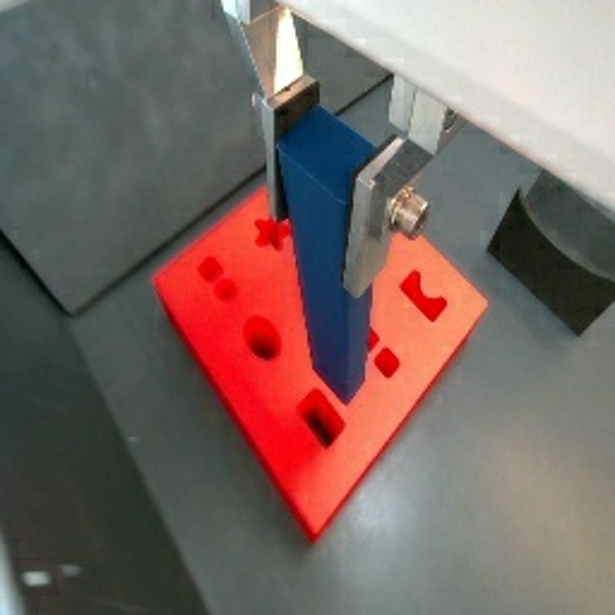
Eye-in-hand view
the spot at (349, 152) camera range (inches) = 5.1
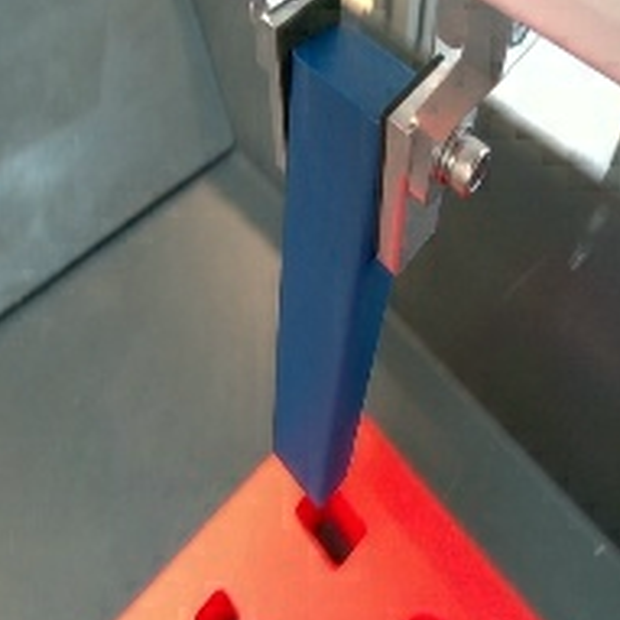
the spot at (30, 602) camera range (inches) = 12.6
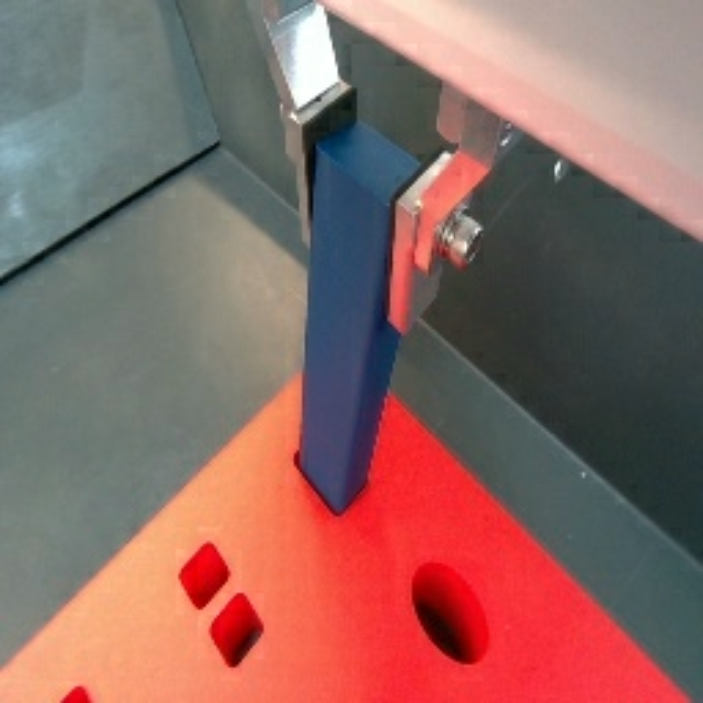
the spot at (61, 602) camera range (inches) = 9.3
